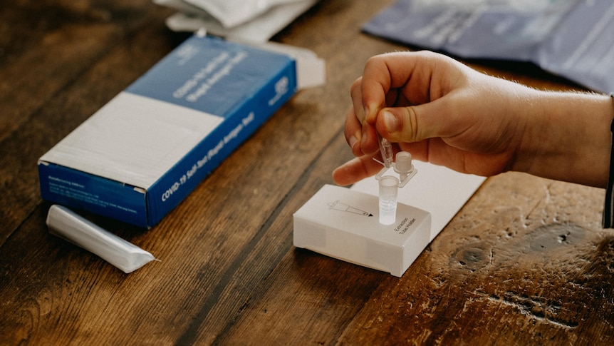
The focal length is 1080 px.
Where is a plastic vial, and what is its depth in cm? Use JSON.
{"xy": [388, 199], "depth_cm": 54.9}
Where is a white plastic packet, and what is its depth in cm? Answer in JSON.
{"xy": [95, 239], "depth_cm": 56.6}
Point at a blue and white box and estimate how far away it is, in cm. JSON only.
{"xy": [167, 129], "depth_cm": 62.2}
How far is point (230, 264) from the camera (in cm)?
55.7
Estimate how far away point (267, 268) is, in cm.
55.4
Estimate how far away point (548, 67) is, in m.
0.712
